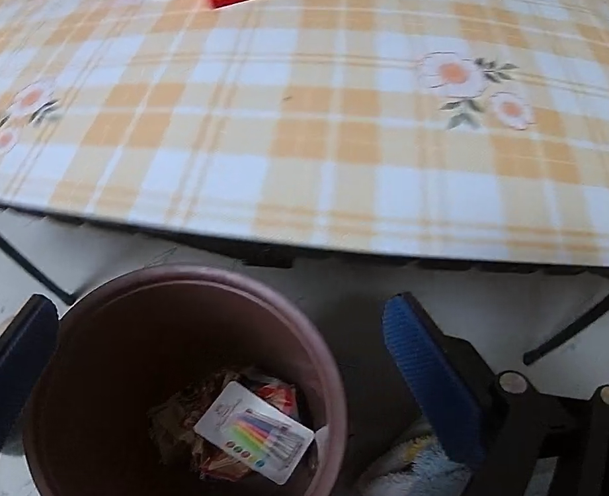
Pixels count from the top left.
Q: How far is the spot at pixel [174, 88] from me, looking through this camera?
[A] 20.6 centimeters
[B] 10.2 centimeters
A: [A] 20.6 centimeters
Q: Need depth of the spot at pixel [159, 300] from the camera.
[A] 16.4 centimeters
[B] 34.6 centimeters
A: [B] 34.6 centimeters
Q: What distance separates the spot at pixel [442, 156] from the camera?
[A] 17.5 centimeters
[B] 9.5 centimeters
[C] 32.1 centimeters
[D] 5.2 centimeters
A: [A] 17.5 centimeters
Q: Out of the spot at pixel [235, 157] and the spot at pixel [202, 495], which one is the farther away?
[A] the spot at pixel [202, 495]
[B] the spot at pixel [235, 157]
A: [A] the spot at pixel [202, 495]
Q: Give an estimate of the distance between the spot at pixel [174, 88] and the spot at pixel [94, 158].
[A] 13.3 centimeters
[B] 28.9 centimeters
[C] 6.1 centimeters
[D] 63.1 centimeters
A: [C] 6.1 centimeters
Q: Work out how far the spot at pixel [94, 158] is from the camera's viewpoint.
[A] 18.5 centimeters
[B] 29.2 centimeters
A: [A] 18.5 centimeters
